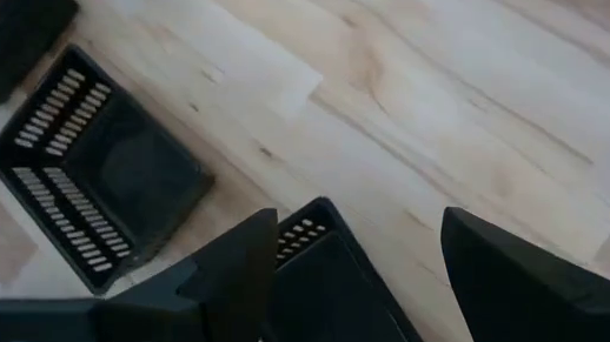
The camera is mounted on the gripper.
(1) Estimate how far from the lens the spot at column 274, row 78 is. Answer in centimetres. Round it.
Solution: 30
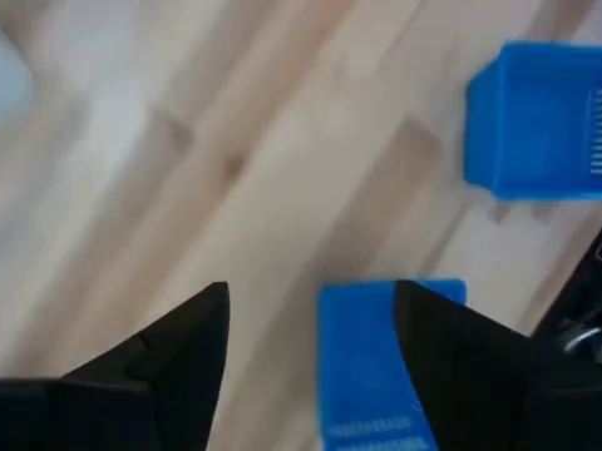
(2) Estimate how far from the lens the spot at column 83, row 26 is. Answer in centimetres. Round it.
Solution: 29
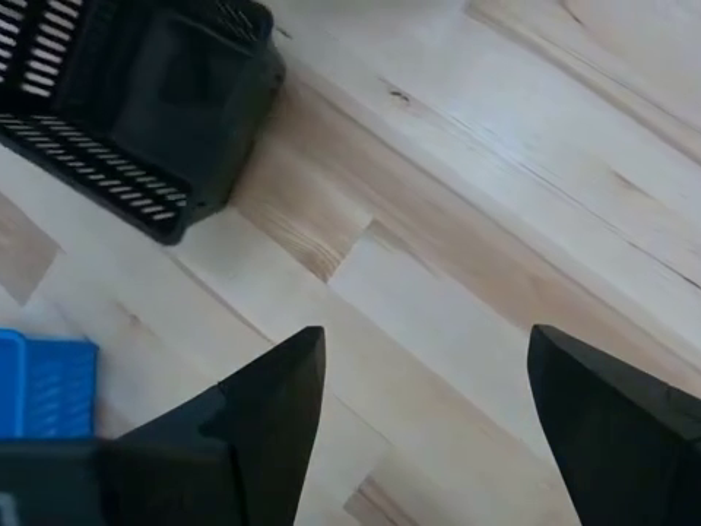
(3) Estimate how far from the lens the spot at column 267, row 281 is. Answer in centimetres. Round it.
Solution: 27
